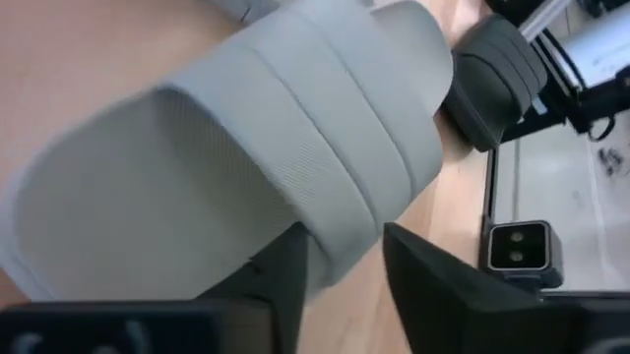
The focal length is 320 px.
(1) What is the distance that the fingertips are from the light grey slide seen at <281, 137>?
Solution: 0.041 m in a straight line.
